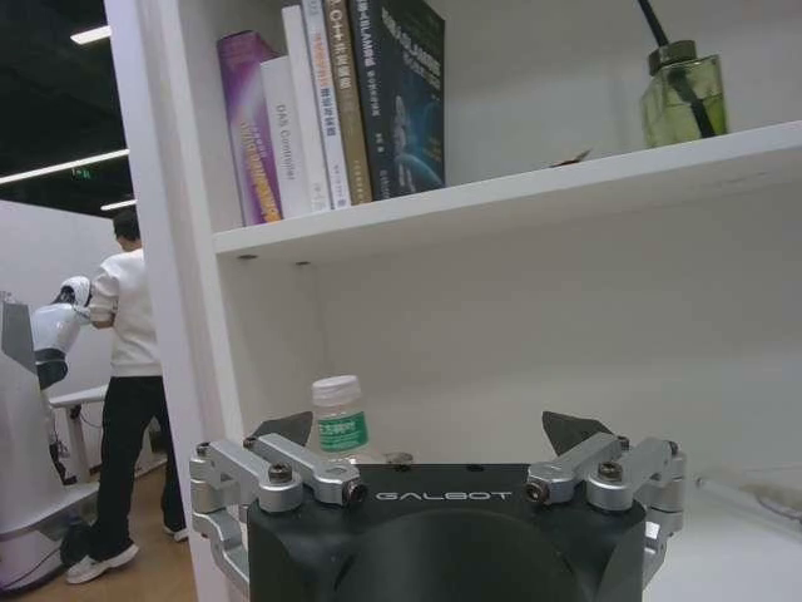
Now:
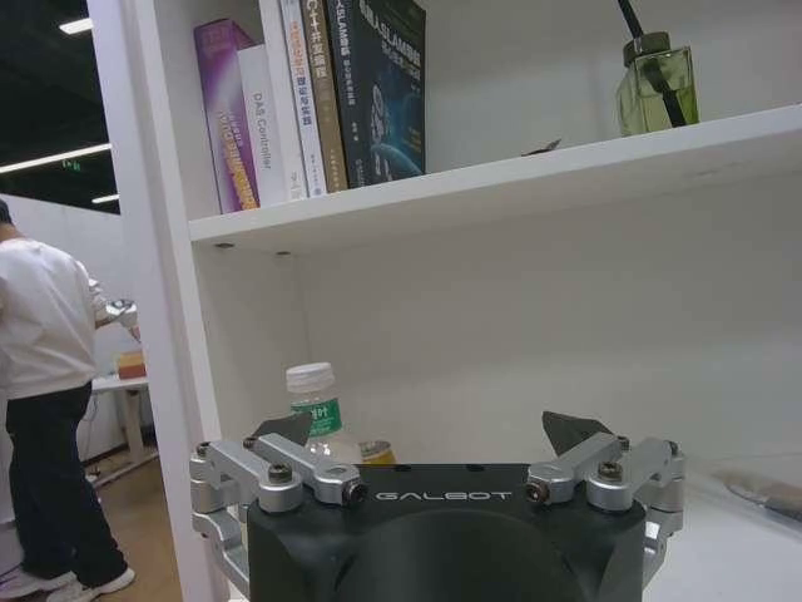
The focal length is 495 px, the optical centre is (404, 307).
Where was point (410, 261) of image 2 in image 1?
[429, 270]
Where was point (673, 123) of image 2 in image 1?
[701, 131]
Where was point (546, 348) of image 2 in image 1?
[568, 357]
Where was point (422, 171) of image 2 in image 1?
[443, 181]
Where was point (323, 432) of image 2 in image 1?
[351, 445]
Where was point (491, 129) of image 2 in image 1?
[511, 138]
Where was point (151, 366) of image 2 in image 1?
[167, 375]
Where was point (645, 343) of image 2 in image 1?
[669, 352]
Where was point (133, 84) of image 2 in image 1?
[151, 95]
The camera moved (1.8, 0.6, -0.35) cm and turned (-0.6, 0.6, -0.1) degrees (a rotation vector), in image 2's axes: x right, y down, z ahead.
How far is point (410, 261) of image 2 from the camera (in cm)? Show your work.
In image 1: (429, 270)
Lens distortion: small
With the camera's turn undone = (429, 270) rotated by (0.6, -0.6, 0.1) degrees = (424, 265)
Disparity in x = 424 − 410 = 14 px
Pixels from centre = 424 − 404 = 20 px
Depth = (focal length × move right − pixels from centre × move ahead) / disparity = (495 × 1.8 − 20 × (-0.35)) / 14 = (891 − (-7)) / 14 = 898 / 14 = 64.1 cm
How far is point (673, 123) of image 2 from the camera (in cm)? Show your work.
In image 1: (701, 131)
Lens distortion: small
With the camera's turn undone = (701, 131) rotated by (0.6, -0.6, 0.1) degrees = (695, 127)
Disparity in x = 695 − 673 = 22 px
Pixels from centre = 695 − 404 = 291 px
Depth = (focal length × move right − pixels from centre × move ahead) / disparity = (495 × 1.8 − 291 × (-0.35)) / 22 = (891 − (-101.85)) / 22 = 992.85 / 22 = 45.1 cm
